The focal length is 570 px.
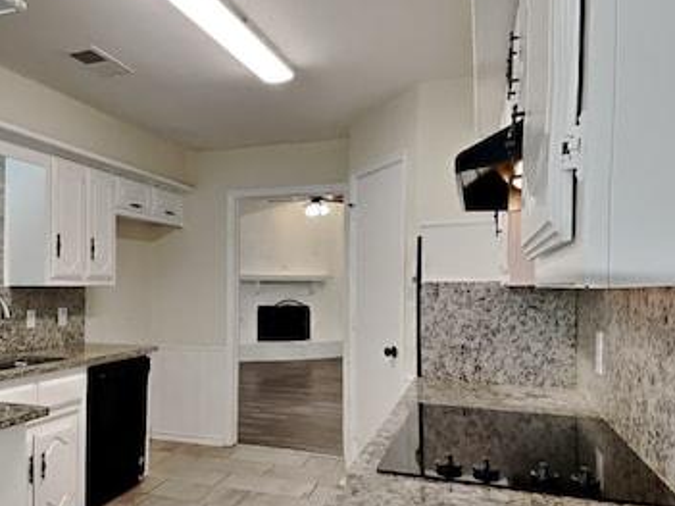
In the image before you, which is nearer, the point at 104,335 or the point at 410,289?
the point at 410,289

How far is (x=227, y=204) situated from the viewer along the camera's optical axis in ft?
16.2

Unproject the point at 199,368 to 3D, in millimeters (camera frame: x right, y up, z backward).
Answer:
(-1234, -1023, -4819)

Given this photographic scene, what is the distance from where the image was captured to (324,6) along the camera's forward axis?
8.67 ft

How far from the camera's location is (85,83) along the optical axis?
3.35 m

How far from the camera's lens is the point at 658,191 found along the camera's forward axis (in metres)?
0.53

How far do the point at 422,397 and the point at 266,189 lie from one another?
10.1ft

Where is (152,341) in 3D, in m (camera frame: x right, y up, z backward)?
(-1.69, -0.81, -4.92)

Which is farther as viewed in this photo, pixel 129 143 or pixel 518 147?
pixel 129 143

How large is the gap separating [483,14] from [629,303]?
2.84 ft

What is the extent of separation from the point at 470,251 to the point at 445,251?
11 cm

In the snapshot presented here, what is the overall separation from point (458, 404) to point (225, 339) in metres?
3.09

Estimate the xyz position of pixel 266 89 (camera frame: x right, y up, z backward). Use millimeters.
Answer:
(-473, 1030, -3635)

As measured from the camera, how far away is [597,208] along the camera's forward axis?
1.77 feet

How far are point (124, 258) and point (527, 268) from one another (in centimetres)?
370

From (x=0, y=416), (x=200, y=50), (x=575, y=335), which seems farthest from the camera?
(x=200, y=50)

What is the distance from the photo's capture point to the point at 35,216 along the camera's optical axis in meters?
3.13

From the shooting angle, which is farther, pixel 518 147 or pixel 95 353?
pixel 95 353

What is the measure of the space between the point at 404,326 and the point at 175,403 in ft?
7.93

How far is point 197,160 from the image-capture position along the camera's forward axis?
5065 mm

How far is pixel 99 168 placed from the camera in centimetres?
366

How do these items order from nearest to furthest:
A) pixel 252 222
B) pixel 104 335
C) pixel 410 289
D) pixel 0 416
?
pixel 0 416 → pixel 410 289 → pixel 104 335 → pixel 252 222

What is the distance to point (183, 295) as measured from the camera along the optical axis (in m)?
4.93
